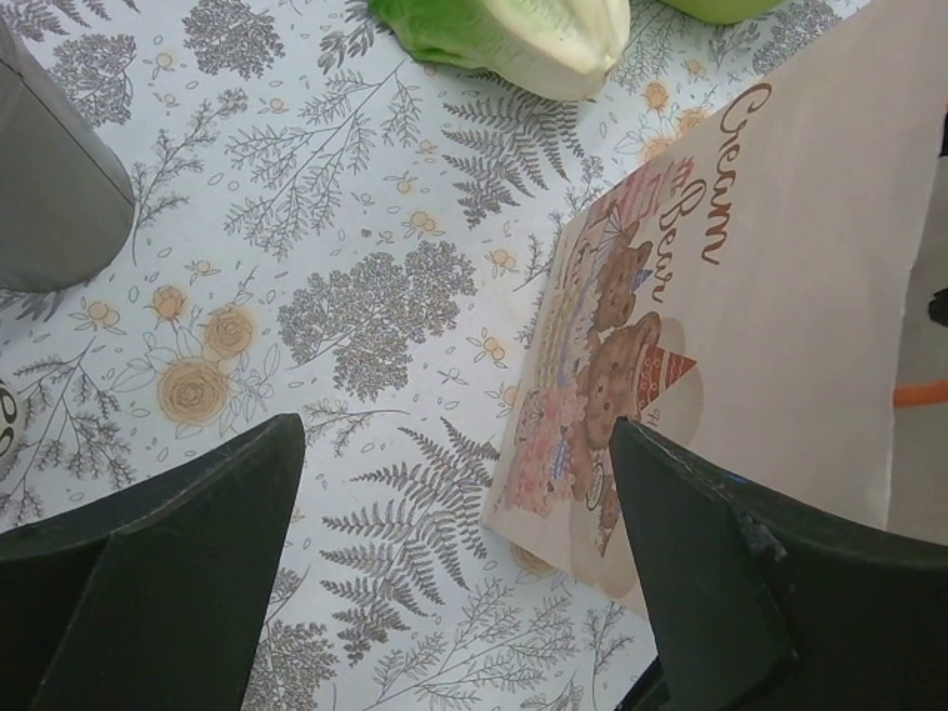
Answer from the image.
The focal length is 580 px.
Prompt: left shift needed to align gripper with the paper bag near (x=722, y=310)?
Response: no

Prompt: Would the gripper still be short of the paper bag near (x=722, y=310) after advancing 0.1 meters in the direction it points?
Response: no

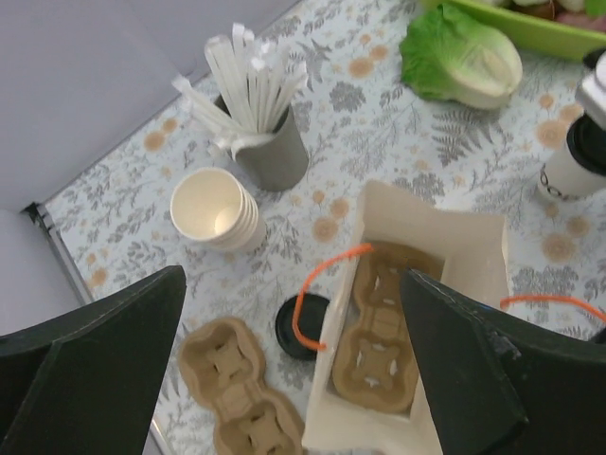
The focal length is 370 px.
Prompt: left shift needed to align gripper with the black lid near (x=314, y=303)?
Response: no

Prompt: Would the gripper still be short of the black lid near (x=314, y=303) after advancing 0.1 meters in the direction it points?
Response: yes

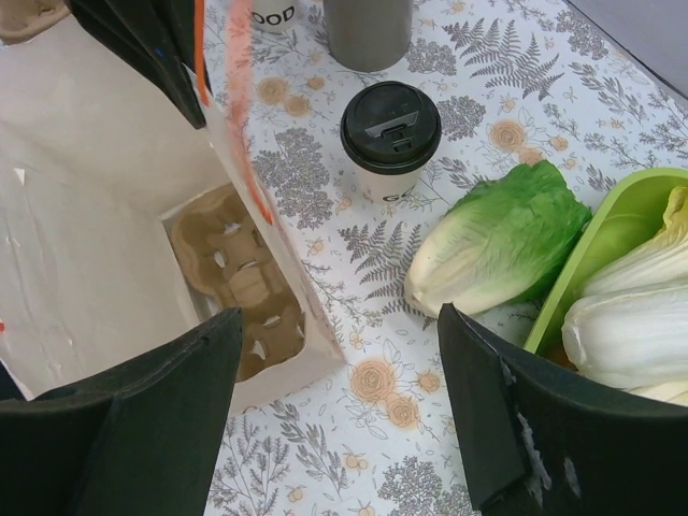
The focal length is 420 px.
Prompt: left shift needed to align gripper with the green vegetable tray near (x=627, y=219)?
Response: no

Prompt: Would the gripper still be short of the black lid after advancing 0.2 meters in the direction it points?
Response: yes

